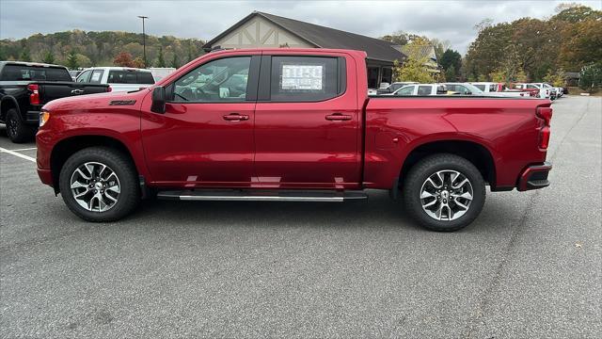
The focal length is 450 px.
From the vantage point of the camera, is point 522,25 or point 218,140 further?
point 522,25

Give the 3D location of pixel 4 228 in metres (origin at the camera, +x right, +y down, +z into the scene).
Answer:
(-3.15, 0.62, 4.73)

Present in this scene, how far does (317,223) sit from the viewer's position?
5.02 metres

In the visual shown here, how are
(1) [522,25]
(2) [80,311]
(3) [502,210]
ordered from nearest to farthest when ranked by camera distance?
(2) [80,311], (3) [502,210], (1) [522,25]

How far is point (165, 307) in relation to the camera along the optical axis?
3.14m

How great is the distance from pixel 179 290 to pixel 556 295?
9.37 ft

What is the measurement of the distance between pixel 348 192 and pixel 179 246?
1825 mm

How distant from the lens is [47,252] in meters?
4.09

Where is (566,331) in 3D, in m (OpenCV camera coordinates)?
(1.72, 1.05, 2.88)

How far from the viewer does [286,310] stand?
312 centimetres

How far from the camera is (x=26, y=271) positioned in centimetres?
369

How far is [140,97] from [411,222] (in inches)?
130

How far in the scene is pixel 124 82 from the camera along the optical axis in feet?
45.3

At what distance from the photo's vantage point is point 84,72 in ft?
48.5

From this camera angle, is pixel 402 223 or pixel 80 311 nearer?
pixel 80 311

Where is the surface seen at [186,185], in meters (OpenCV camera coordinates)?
(-1.25, 0.18, 4.89)

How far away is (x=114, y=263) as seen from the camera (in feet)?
12.7

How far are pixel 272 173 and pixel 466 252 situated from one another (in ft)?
6.84

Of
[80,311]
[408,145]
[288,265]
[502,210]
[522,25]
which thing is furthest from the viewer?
[522,25]

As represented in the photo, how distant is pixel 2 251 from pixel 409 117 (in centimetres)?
409

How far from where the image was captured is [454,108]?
4539mm

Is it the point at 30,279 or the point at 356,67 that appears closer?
the point at 30,279

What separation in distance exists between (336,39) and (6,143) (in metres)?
32.0
